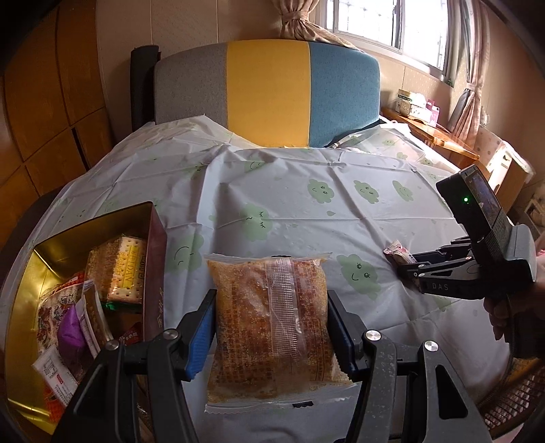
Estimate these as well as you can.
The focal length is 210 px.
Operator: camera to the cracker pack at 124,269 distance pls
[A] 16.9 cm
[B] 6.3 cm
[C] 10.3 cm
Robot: A
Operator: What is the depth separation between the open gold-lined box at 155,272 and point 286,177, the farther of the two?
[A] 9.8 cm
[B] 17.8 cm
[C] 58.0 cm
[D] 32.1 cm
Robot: B
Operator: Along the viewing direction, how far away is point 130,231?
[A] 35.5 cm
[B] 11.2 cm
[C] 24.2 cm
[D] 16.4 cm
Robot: C
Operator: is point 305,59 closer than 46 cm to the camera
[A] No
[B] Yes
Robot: A
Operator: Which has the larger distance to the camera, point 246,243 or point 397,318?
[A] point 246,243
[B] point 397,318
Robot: A
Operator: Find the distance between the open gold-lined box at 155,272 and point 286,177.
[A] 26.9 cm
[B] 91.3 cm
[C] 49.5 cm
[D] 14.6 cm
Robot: A
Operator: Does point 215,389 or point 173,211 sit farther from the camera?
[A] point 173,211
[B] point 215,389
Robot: A
